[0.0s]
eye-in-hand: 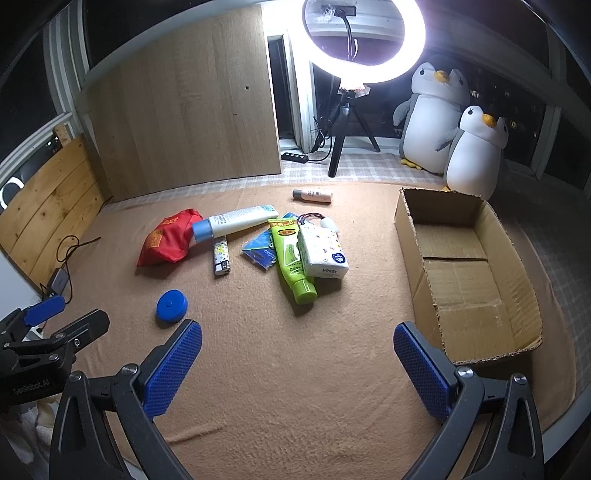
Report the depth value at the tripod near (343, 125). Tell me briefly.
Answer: The depth is 0.418 meters.
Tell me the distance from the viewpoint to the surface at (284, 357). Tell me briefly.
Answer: Estimated at 0.239 meters.
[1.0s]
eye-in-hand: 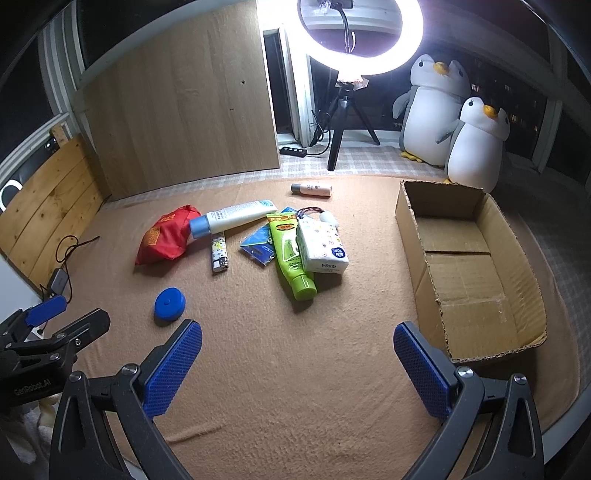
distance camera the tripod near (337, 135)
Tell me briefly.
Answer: It's 0.422 meters away.
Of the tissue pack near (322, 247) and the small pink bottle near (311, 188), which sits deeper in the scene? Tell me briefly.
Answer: I'd go with the small pink bottle.
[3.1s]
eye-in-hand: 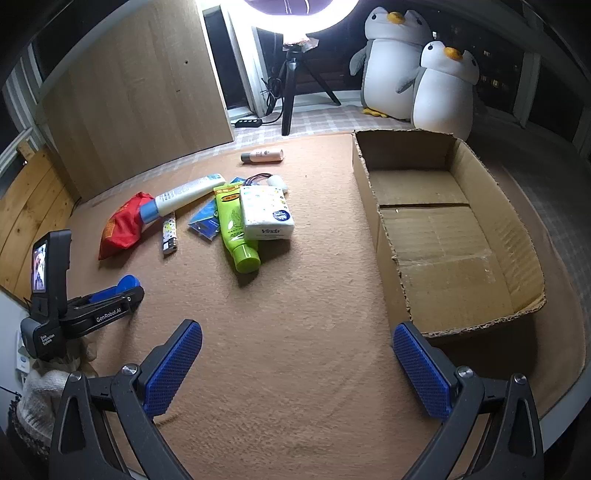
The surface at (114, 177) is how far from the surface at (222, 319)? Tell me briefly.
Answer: approx 0.548 meters
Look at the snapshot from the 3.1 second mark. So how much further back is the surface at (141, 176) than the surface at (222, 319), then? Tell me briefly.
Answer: 0.220 meters farther.
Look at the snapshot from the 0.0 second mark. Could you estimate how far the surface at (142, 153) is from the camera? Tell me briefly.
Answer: Looks like 0.458 meters.
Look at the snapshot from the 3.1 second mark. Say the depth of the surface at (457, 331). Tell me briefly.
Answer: It's about 0.122 meters away.
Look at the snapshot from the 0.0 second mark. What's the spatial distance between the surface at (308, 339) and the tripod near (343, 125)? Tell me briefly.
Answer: I get 0.417 meters.
